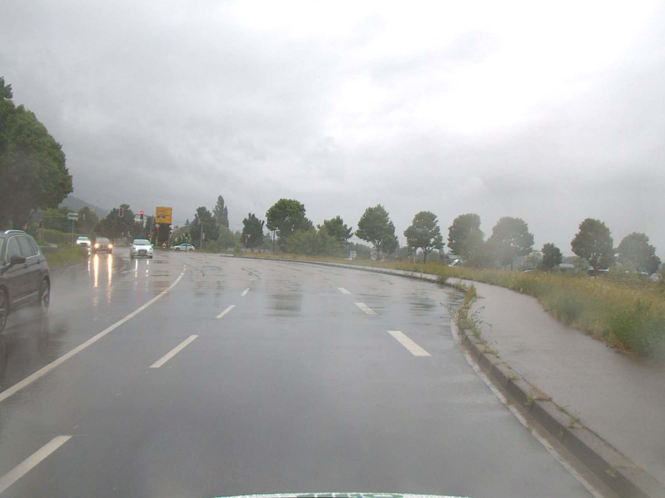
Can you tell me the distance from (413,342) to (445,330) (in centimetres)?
191

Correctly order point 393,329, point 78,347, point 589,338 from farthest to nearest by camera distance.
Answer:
point 393,329 > point 589,338 > point 78,347

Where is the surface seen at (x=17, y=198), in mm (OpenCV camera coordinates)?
(-25842, -3902, 54359)

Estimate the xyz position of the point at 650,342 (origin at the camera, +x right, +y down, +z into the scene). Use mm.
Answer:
(4052, 1146, 8674)

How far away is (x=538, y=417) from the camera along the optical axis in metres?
6.36

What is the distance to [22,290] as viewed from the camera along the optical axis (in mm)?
11252

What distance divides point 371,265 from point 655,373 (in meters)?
46.7

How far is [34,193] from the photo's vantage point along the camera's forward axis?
182ft

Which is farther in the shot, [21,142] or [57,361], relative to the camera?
[21,142]

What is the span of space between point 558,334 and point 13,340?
9.04 metres

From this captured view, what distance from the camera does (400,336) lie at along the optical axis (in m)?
11.8

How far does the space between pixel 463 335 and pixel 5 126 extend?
3071 cm

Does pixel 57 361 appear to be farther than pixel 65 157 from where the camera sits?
No

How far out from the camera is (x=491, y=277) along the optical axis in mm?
32464

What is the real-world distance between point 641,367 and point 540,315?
602 cm

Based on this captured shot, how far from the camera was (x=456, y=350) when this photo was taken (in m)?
10.2

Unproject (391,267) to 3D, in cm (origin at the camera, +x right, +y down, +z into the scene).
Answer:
(439, 132, 4999)

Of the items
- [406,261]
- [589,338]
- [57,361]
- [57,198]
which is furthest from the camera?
[57,198]

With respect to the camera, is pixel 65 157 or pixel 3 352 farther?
pixel 65 157

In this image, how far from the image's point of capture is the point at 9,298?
36.1ft

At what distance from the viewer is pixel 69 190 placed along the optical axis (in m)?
62.9

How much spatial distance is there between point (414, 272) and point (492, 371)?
107ft

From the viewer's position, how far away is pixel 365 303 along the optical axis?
1840 centimetres
